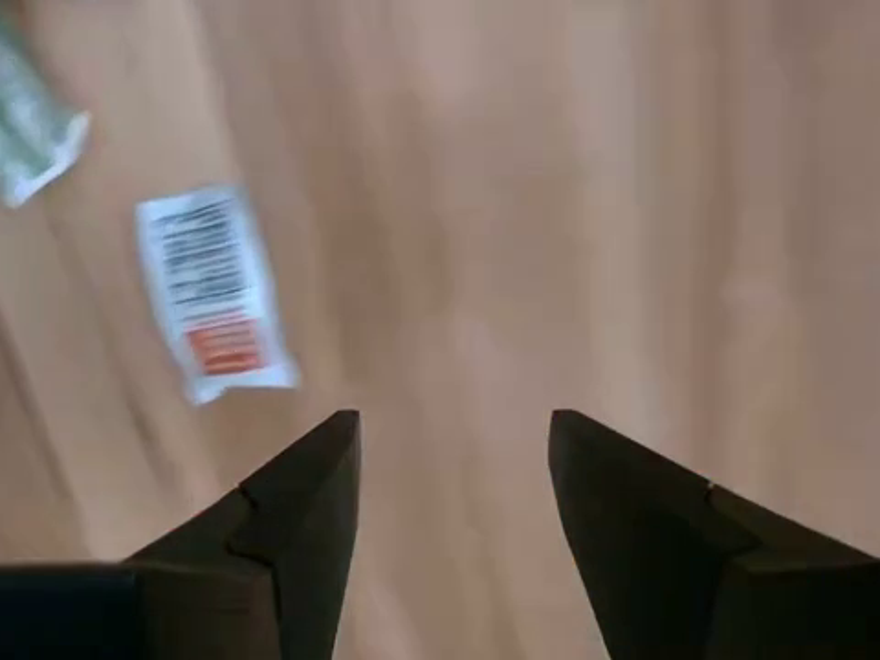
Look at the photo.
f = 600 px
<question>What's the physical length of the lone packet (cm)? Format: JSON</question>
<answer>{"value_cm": 5.7}</answer>
